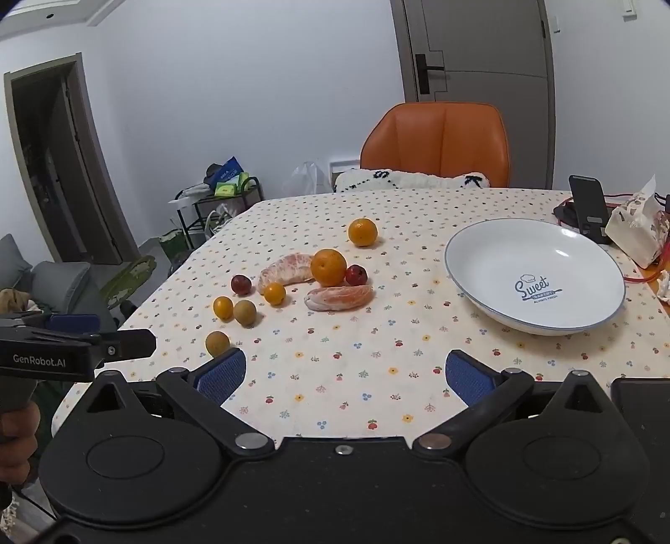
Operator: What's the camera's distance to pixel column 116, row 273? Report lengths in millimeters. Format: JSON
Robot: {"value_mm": 2285}
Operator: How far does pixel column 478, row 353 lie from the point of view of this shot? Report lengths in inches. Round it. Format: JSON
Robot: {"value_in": 10}
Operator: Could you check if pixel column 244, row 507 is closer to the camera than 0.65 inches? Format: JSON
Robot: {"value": false}
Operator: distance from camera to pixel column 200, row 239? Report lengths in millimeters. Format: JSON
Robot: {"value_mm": 2303}
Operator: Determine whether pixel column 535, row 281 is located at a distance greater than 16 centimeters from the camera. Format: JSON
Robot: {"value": true}
